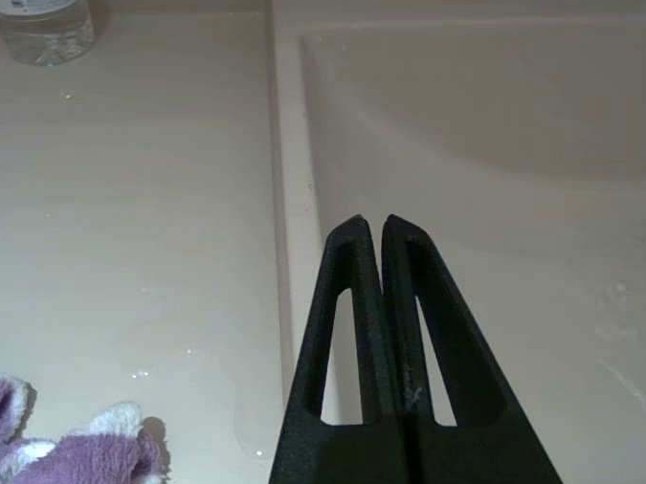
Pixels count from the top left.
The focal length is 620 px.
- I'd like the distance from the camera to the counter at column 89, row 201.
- 35.7 cm
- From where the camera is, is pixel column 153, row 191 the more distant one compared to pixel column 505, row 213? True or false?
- False
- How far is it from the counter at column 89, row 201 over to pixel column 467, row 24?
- 26.5 cm
